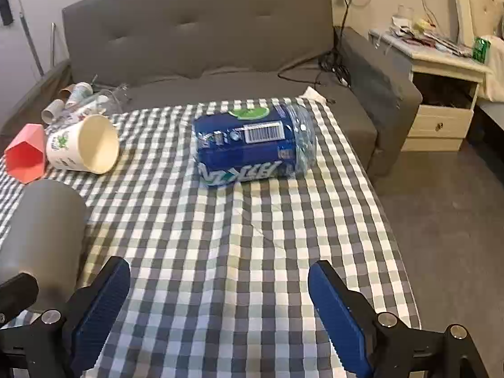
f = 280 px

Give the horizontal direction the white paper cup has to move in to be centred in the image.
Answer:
Right.
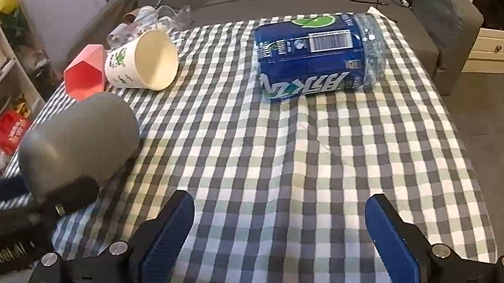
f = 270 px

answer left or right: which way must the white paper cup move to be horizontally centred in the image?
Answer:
Right.
